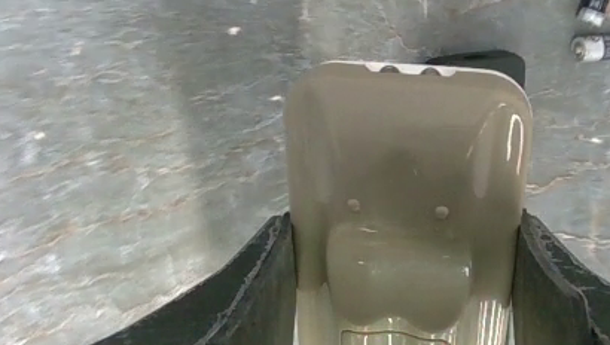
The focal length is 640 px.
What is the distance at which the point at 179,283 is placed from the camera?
9.16 inches

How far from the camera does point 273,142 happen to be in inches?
8.74

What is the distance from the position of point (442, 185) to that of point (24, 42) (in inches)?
5.10

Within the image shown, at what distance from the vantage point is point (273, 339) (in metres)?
0.11

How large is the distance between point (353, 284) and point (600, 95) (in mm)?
176

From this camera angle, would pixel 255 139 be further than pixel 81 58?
Yes

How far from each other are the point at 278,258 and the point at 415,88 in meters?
0.04

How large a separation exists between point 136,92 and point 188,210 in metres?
0.04

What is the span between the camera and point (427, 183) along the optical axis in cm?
12.3

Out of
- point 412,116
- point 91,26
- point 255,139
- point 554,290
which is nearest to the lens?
point 554,290

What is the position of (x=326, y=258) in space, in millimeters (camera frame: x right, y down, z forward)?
(5, 18, 135)

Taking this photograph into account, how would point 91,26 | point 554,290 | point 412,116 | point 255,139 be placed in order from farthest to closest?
point 255,139
point 91,26
point 412,116
point 554,290

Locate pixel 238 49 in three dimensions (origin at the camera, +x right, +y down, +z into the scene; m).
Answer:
(-0.020, -0.039, 0.207)

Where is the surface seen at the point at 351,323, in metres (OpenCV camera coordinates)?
(0.010, 0.032, 0.139)

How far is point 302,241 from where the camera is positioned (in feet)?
0.45

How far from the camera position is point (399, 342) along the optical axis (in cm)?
13.9

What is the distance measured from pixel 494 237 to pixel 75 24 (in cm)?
13.3

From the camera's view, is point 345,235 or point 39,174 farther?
point 39,174

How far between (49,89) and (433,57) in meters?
0.12

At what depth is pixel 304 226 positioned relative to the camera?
0.445 ft

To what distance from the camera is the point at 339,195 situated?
128 mm

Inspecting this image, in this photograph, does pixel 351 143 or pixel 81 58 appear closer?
pixel 351 143

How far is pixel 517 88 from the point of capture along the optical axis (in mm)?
118
